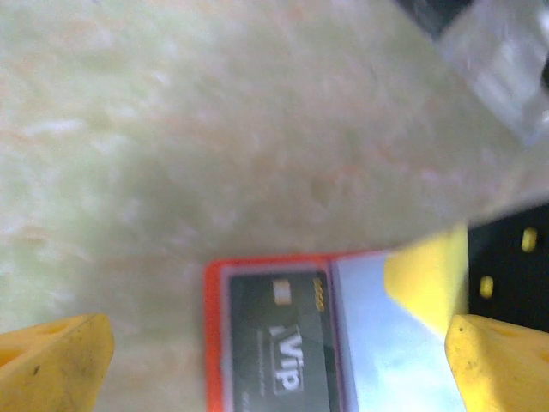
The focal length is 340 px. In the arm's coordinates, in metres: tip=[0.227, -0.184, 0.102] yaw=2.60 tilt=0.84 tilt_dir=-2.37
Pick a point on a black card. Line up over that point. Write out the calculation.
Black card: at (283, 347)
Going straight down, the gripper lands at: (237, 308)
Error right in the image ≈ 0.024 m
Error up in the image ≈ -0.018 m
Image right, in the arm's axes = (cos(yaw), sin(yaw)) = (cos(2.60), sin(2.60)) = (-0.857, 0.516)
Image up, in the arm's axes = (-sin(yaw), cos(yaw)) = (-0.516, -0.857)
Move = error right · image right + error up · image up = 0.024 · (-0.857, 0.516) + (-0.018) · (-0.516, -0.857) = (-0.011, 0.028) m
Target = tip + move = (0.227, -0.184) + (-0.011, 0.028) = (0.216, -0.156) m
Distance to move = √((-0.011)² + 0.028²) = 0.030 m
Already lined up (within 0.02 m)? 0.030 ≥ 0.02, so no
